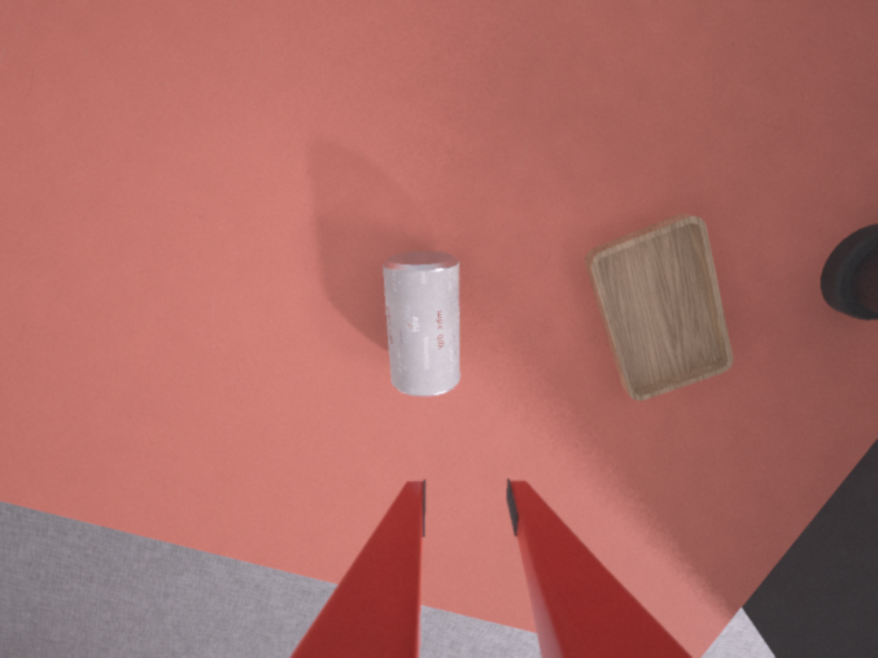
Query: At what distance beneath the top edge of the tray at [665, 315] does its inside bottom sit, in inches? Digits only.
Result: 0.6
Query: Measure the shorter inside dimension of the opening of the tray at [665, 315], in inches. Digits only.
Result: 3.7
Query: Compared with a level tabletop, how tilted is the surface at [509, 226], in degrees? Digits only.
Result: 0
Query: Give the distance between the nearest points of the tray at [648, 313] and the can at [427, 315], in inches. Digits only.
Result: 4.8
